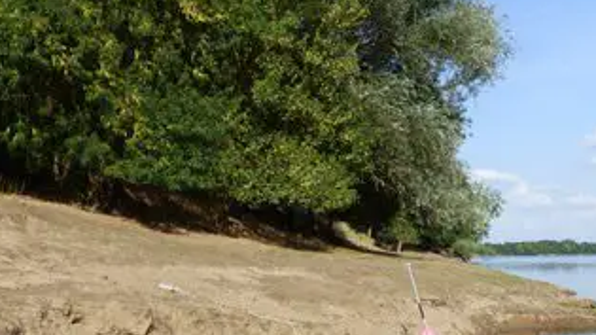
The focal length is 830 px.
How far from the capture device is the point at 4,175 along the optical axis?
27.0 meters

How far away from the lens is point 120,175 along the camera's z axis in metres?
22.9

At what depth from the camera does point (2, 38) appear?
872 inches

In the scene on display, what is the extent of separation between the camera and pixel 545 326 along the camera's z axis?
94.2ft

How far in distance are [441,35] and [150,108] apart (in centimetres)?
1454

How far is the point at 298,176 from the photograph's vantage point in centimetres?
2640

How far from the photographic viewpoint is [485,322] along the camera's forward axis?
83.2 ft

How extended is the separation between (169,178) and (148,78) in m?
3.11

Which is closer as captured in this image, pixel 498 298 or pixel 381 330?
pixel 381 330

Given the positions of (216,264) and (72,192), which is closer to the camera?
(216,264)

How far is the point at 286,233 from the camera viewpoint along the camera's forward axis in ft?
112

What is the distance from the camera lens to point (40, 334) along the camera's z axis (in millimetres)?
11018

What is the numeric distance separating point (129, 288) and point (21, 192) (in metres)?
12.0

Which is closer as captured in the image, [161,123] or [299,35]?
[161,123]

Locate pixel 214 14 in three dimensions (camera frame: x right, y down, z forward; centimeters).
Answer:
(-261, -474, 2595)

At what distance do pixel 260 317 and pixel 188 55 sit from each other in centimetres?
1379

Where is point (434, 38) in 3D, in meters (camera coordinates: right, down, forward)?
(5.45, -5.15, 34.34)

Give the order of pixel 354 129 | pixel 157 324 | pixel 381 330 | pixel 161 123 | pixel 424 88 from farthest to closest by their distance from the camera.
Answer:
pixel 424 88 > pixel 354 129 > pixel 161 123 > pixel 381 330 > pixel 157 324

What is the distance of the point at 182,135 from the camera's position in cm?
2437

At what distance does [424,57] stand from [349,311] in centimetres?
1813

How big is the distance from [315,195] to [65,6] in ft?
31.5

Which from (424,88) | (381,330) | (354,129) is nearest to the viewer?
(381,330)

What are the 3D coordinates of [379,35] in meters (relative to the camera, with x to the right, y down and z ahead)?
(3.27, -5.36, 34.52)
